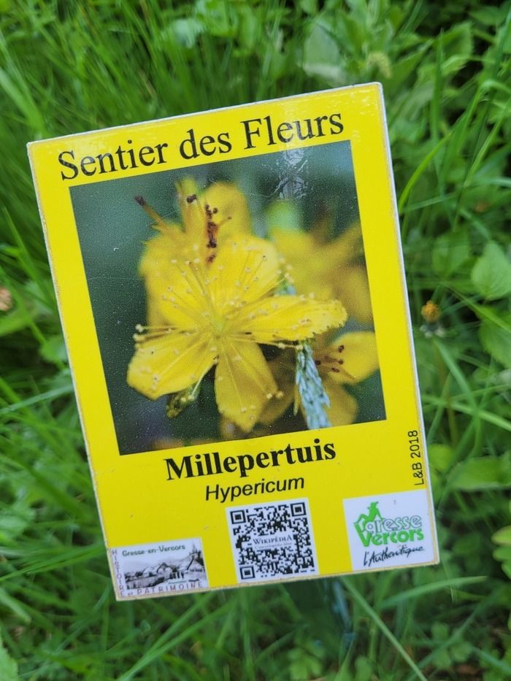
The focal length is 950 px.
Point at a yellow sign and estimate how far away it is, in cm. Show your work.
Pixel: (241, 342)
Opposite edges: (204, 112), (281, 576)
Apparent size = sqrt((281 - 204)^2 + (576 - 112)^2) = 470 px
True size: about 13.5 cm
Distance = focal length * true size / apparent size = 950 * 13.5 / 470 = 27.3 cm
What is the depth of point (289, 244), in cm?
27.1
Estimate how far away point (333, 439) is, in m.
0.274
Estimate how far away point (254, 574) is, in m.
0.280
